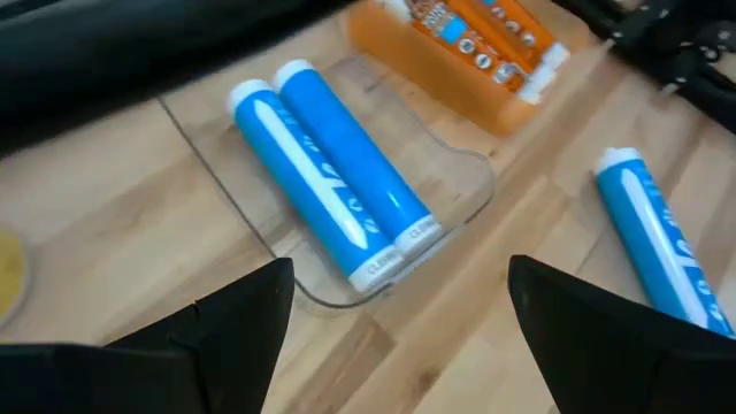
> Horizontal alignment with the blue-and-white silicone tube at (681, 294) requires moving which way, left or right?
Right!
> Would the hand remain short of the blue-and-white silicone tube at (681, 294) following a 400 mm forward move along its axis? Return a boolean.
False
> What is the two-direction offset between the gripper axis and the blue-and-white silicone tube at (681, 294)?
Right 287 mm; down 141 mm
